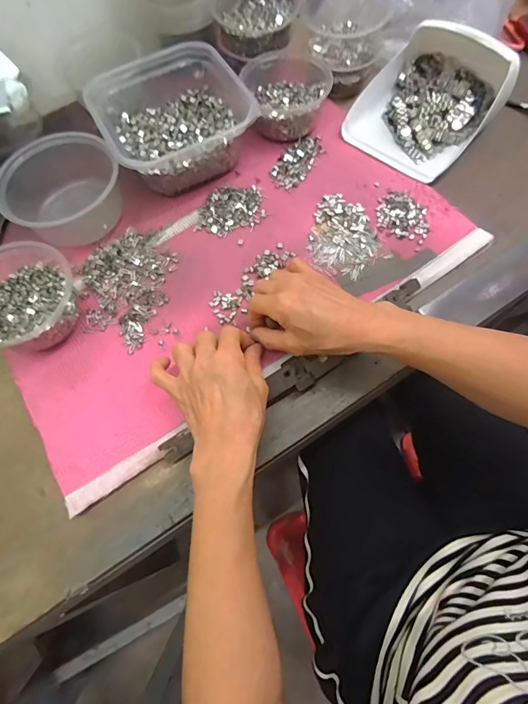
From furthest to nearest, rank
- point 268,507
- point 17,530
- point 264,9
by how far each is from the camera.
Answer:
point 268,507 > point 264,9 > point 17,530

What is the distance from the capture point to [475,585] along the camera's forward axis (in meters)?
0.329

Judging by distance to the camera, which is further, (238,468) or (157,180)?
(157,180)

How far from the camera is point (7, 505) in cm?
36.9

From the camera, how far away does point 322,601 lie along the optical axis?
18.26 inches

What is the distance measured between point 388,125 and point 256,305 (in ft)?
1.114

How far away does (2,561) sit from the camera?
349 mm

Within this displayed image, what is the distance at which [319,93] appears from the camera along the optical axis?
48.8 centimetres

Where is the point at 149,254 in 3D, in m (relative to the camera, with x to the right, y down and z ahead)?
(-0.136, -0.116, 0.456)

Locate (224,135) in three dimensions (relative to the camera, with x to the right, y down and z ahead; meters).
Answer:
(-0.045, -0.248, 0.442)

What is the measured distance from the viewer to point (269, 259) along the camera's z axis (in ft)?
1.453

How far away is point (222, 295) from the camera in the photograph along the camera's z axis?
16.92 inches

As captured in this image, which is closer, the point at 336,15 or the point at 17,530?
the point at 17,530

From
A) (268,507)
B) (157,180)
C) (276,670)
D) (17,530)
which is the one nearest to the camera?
(276,670)

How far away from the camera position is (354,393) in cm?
39.5

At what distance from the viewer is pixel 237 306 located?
425 millimetres

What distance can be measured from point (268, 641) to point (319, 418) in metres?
0.187

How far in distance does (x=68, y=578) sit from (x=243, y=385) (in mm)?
233

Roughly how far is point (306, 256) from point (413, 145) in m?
0.215

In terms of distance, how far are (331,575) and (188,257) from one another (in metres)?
0.422

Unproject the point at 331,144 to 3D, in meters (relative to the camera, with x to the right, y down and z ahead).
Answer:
(0.089, -0.273, 0.509)

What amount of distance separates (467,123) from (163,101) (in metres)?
0.404

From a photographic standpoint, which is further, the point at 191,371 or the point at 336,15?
the point at 336,15
